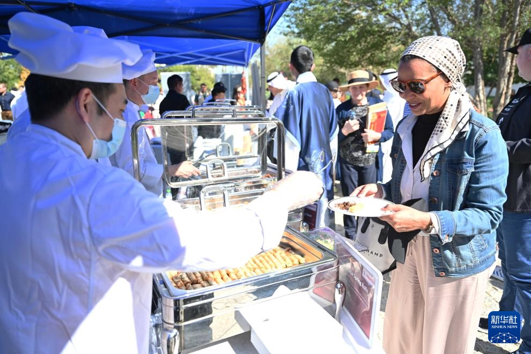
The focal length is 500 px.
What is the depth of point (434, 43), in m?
1.589
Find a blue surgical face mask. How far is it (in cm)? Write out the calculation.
Pixel: (115, 140)
Endpoints: (102, 157), (112, 116)
Span in pixels = sqrt((112 - 102)^2 + (157 - 116)^2) = 42 px
Physical span: about 10.5 cm
Depth = focal length * physical span / span in pixels = 500 * 10.5 / 42 = 125.0 cm
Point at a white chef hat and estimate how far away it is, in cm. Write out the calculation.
Pixel: (67, 50)
Endpoints: (10, 36), (134, 63)
Span in pixels = sqrt((134 - 10)^2 + (63 - 36)^2) = 127 px
Physical span: about 28.1 cm
Depth = focal length * physical span / span in pixels = 500 * 28.1 / 127 = 110.6 cm
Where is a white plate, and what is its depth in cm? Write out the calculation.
Pixel: (367, 206)
Endpoints: (328, 204), (393, 203)
Span in pixels = sqrt((393 - 328)^2 + (204 - 203)^2) = 65 px
Physical span: about 22.3 cm
Depth = focal length * physical span / span in pixels = 500 * 22.3 / 65 = 171.5 cm
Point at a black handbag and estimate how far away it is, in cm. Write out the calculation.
Pixel: (386, 240)
Endpoints: (369, 260), (420, 198)
Span in pixels = sqrt((420 - 369)^2 + (260 - 198)^2) = 80 px
Physical span: about 28.9 cm
Depth = focal length * physical span / span in pixels = 500 * 28.9 / 80 = 180.6 cm
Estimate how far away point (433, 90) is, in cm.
160.8
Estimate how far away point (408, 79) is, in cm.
162.2
